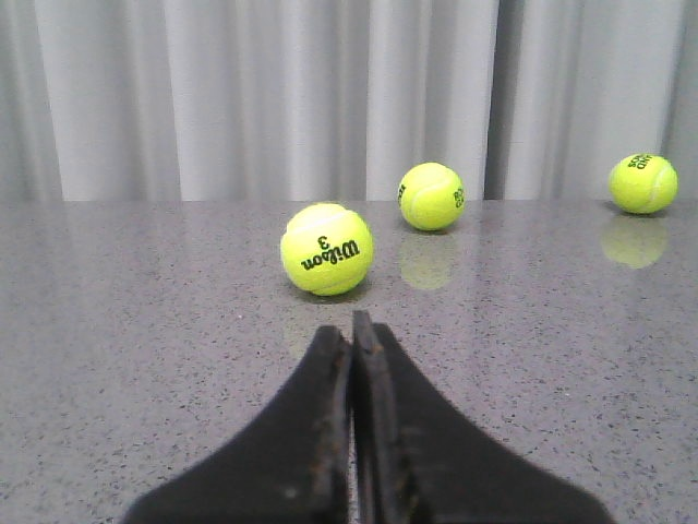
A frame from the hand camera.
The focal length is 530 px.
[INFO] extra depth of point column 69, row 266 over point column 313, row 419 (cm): 38.2
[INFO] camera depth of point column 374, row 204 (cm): 65.7
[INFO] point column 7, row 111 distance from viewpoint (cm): 64.8
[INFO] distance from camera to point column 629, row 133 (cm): 65.8
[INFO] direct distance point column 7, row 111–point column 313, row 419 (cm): 72.3
